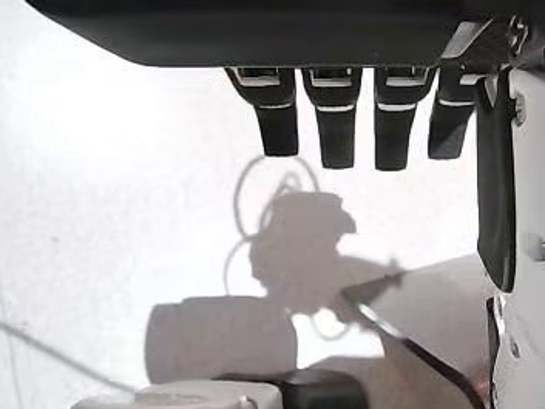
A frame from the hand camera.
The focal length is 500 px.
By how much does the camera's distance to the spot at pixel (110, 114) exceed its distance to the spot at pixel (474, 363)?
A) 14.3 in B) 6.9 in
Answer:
A
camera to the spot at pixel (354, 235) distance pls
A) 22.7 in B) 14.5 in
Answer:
A
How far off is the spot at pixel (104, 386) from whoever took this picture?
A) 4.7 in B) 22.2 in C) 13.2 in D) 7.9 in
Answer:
B
